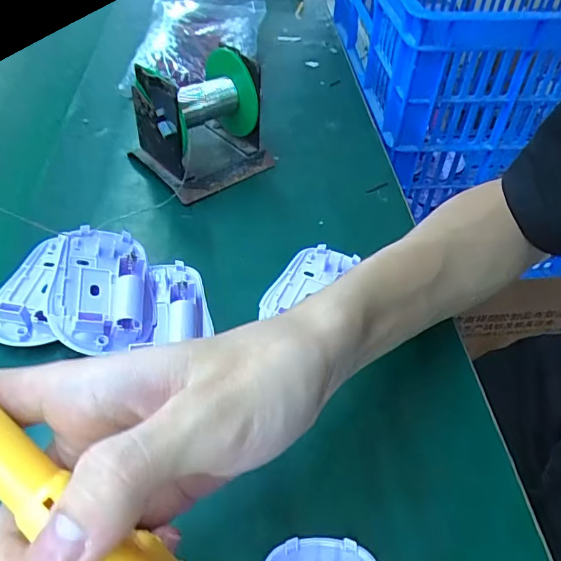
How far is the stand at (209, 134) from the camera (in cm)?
40.0
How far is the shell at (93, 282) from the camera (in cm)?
30.4
